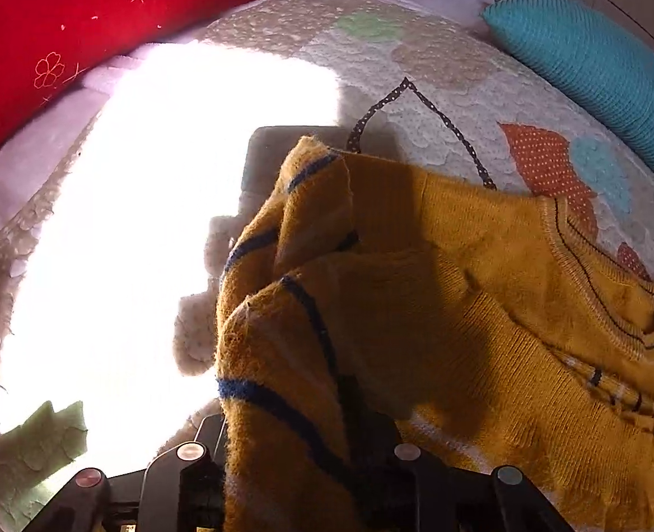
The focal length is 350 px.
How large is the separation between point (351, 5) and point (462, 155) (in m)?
0.243

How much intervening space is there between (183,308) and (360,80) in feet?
0.676

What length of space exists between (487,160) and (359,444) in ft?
0.687

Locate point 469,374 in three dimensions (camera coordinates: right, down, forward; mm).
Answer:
(56, 41, 121)

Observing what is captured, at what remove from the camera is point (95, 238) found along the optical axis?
14.7cm

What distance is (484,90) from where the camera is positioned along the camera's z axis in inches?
9.81

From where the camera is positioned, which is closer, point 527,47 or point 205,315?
point 205,315

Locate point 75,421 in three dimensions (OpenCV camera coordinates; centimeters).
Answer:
(-10.6, 6.4, 10.5)

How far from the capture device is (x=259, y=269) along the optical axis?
0.119 m

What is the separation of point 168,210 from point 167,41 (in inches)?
8.59

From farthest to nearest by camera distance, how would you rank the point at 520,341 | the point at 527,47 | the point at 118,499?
the point at 527,47, the point at 520,341, the point at 118,499

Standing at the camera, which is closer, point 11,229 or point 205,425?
point 205,425

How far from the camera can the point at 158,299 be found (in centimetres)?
13.8

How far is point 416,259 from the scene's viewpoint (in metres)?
0.147

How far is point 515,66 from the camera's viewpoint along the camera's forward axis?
28.6 centimetres

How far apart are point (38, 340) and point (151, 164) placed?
11.4 cm

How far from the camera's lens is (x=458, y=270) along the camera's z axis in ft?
0.481

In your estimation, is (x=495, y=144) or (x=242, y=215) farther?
(x=495, y=144)

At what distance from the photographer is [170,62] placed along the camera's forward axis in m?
0.228

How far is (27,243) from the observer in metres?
0.139

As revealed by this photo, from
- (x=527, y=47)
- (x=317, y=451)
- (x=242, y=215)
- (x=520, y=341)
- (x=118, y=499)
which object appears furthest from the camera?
(x=527, y=47)

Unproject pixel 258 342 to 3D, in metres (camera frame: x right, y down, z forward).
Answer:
(-0.018, 0.020, 0.089)

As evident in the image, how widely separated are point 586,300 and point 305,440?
0.174 metres
